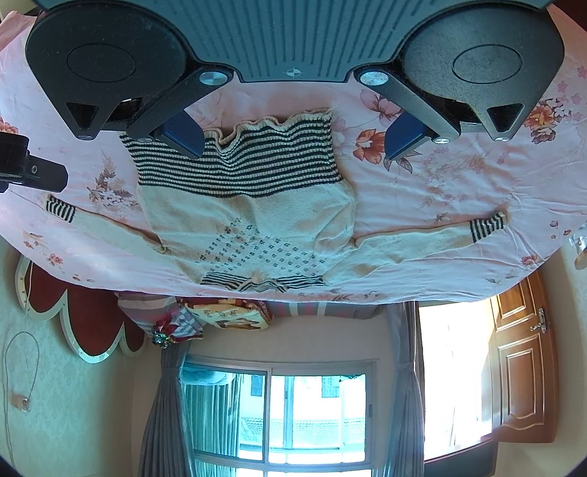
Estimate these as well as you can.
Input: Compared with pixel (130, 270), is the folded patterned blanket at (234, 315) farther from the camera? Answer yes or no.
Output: Yes
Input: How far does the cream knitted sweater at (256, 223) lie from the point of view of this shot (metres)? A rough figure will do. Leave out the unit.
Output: 0.5
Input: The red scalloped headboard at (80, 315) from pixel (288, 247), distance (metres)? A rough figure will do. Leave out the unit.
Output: 1.6
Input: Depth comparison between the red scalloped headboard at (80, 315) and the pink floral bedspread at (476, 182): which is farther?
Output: red scalloped headboard
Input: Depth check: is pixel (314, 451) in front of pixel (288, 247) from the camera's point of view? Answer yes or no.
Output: No
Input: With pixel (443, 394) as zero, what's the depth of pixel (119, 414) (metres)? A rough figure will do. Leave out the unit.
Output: -0.6
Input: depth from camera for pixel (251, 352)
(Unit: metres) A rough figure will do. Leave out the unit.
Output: 2.0
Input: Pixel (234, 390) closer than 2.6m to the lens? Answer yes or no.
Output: Yes
